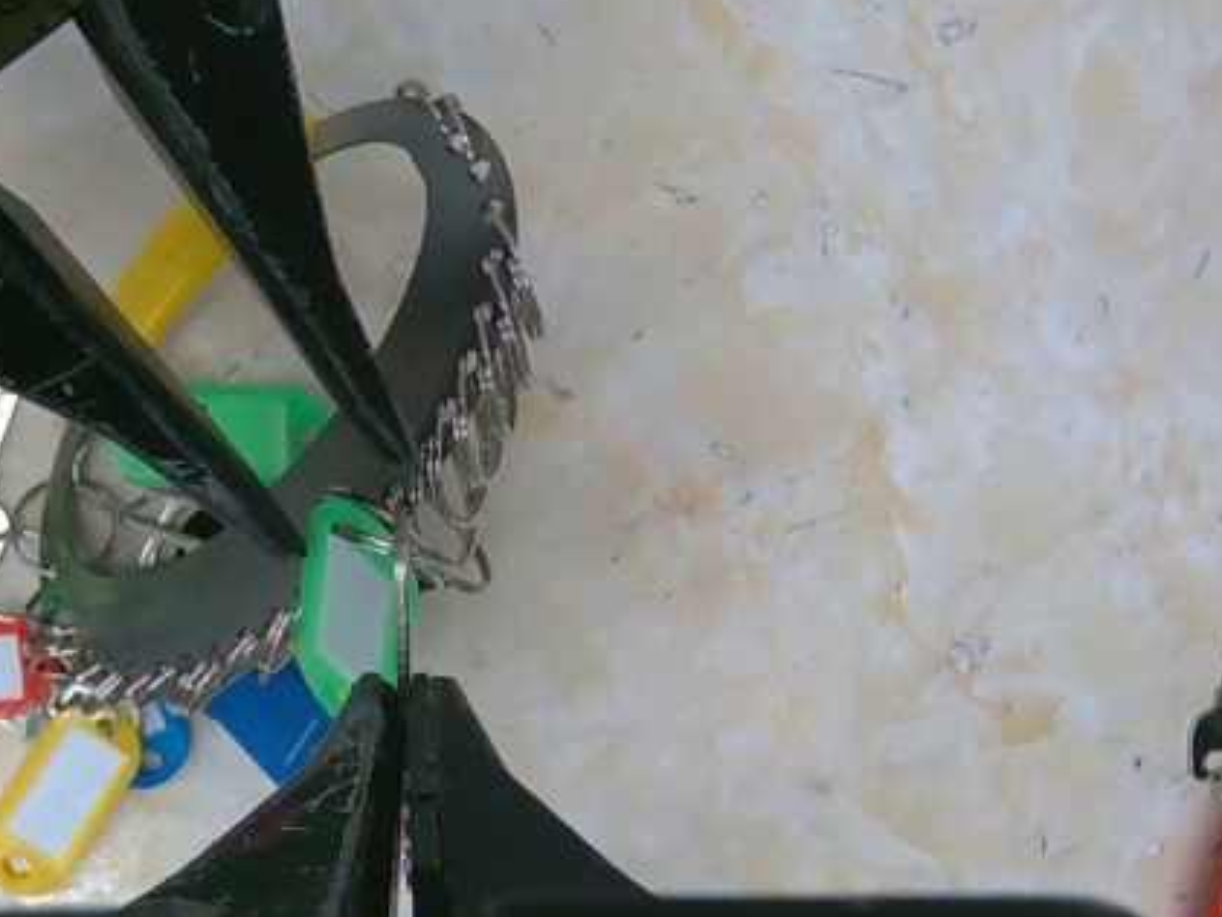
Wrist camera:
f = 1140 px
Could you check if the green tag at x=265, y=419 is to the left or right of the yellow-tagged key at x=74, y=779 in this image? right
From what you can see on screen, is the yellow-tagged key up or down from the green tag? down
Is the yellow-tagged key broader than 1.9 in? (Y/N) N
